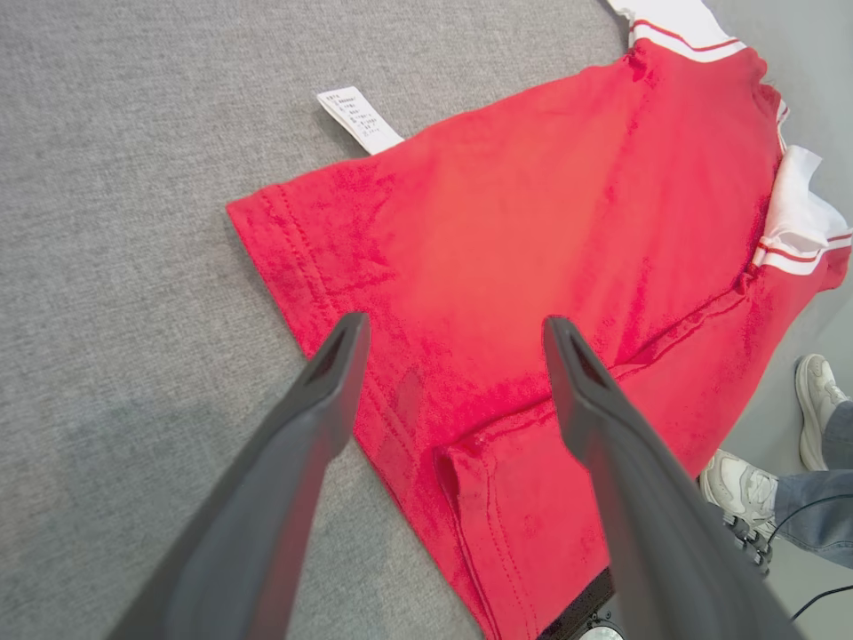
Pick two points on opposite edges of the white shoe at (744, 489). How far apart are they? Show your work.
Real span: about 10.4 cm
Edge pixels: (730, 514), (757, 467)
Span in the image = sqrt((757 - 730)^2 + (514 - 467)^2) = 54 px
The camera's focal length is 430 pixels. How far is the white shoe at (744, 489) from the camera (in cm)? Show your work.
Depth = focal length * real span / span in the image = 430 * 10.4 / 54 = 82.8 cm
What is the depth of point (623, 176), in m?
0.235
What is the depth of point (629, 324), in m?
0.221
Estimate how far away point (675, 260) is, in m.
0.250
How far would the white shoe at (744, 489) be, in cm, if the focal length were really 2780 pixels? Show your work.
Depth = focal length * real span / span in the image = 2780 * 10.4 / 54 = 535.4 cm
